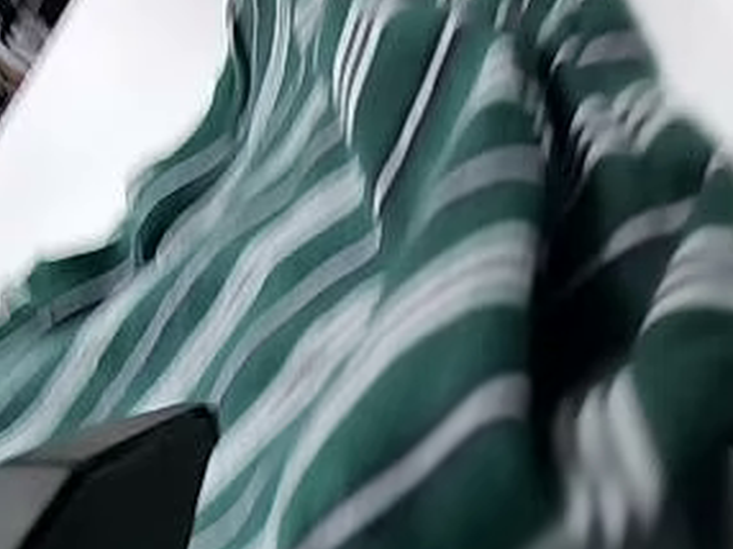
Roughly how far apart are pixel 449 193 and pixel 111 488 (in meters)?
0.065

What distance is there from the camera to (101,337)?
26.3 centimetres

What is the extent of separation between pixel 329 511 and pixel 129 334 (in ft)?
0.508

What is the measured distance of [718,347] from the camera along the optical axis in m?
0.087

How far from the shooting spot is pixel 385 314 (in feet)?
0.371

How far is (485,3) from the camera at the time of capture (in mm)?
158

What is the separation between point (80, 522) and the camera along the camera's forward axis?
0.069 m

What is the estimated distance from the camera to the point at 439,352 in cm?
10.2

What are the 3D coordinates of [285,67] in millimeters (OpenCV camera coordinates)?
(-23, -59, 234)

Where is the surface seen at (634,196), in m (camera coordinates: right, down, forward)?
(0.039, -0.011, 0.113)

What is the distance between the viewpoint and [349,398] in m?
0.108

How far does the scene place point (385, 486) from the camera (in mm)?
99

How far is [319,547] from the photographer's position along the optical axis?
0.105 metres

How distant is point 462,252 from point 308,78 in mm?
121

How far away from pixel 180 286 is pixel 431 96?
11.2cm

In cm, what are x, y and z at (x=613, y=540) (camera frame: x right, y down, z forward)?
(2.8, 3.0, 8.3)
